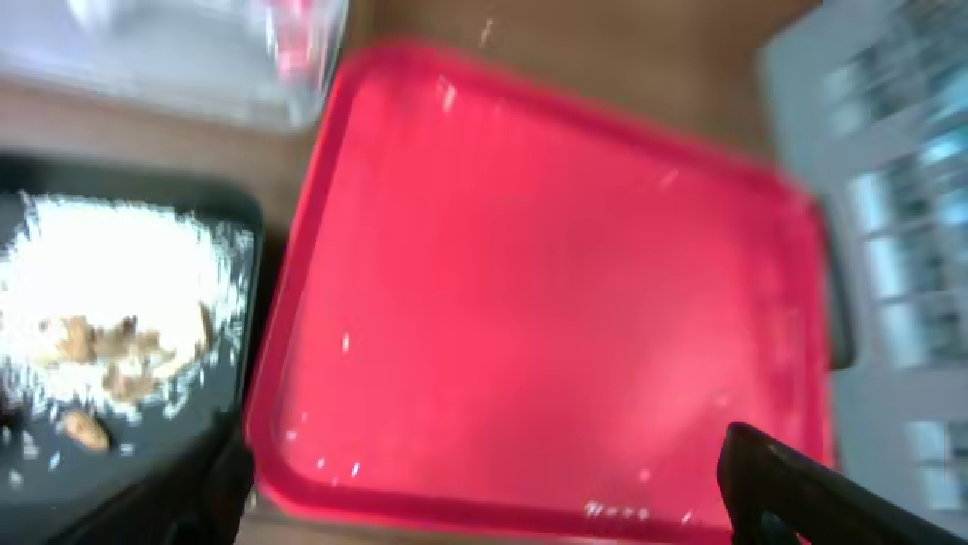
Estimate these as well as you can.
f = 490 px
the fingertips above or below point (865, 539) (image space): above
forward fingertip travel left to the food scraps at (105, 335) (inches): 5.2
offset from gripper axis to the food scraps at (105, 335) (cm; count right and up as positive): (-18.8, -6.1)
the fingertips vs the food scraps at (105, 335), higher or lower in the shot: lower
